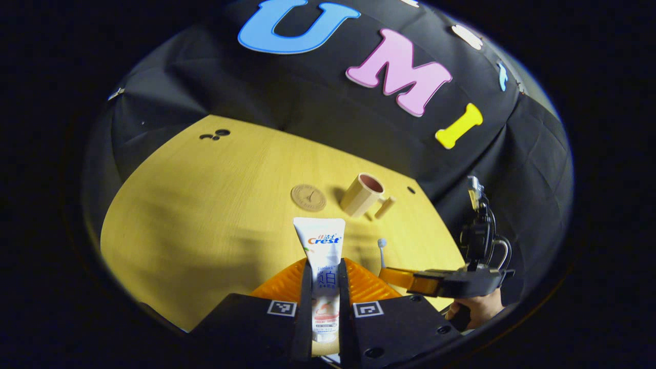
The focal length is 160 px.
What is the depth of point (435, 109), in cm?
47.7
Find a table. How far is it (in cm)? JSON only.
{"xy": [205, 205], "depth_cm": 24.9}
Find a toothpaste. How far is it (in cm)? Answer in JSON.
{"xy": [322, 266], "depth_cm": 12.2}
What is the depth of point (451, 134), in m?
0.567
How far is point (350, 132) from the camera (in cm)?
59.8
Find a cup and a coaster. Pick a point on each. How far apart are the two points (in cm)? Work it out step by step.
Cup: pixel (363, 195), depth: about 37.7 cm
Coaster: pixel (308, 198), depth: about 39.7 cm
Difference across the image: about 13.0 cm
Depth difference = 39.7 - 37.7 = 2.0 cm
Distance = sqrt(difference across the image^2 + depth difference^2) = sqrt(13.0^2 + 2.0^2) = 13.2 cm
